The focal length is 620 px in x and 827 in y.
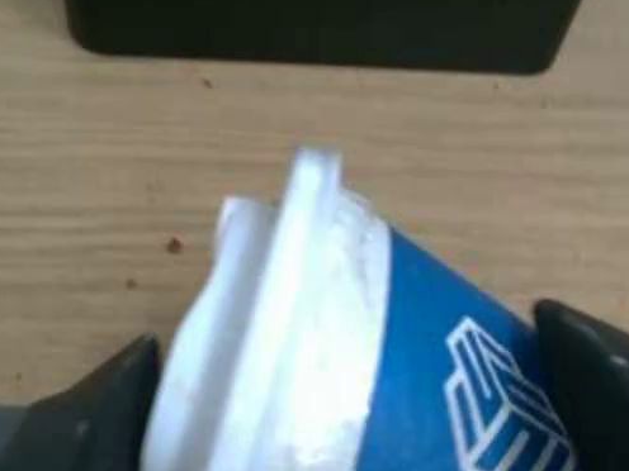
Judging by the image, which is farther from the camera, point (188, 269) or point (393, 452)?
point (188, 269)

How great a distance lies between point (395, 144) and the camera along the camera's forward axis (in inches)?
10.68

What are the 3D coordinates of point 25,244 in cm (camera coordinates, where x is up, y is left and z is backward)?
(-0.3, 10.1, -21.4)

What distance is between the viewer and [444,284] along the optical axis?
128mm

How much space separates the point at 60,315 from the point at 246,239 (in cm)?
11.1

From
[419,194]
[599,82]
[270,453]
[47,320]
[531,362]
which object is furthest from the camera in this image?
[599,82]

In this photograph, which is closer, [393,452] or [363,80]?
[393,452]

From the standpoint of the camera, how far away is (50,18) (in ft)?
0.940

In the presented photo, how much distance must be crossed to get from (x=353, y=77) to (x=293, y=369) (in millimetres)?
203

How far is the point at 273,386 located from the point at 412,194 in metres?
0.167

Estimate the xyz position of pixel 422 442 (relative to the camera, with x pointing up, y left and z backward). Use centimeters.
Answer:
(-2.8, -1.9, -10.7)

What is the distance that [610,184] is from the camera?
278 mm

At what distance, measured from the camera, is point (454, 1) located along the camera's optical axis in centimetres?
28.4

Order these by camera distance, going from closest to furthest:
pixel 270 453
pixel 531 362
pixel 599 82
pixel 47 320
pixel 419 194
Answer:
pixel 270 453
pixel 531 362
pixel 47 320
pixel 419 194
pixel 599 82

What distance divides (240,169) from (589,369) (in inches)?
6.33

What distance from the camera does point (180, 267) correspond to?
8.51 inches

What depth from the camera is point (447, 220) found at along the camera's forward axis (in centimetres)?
25.1

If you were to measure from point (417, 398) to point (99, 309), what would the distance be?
0.429 ft

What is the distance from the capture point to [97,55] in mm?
277

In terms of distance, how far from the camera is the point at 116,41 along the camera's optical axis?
27.4 cm

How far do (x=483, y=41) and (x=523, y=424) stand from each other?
0.209m

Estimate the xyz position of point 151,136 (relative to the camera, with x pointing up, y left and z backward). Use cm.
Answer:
(3.0, 6.6, -25.3)

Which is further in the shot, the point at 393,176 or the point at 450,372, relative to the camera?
the point at 393,176
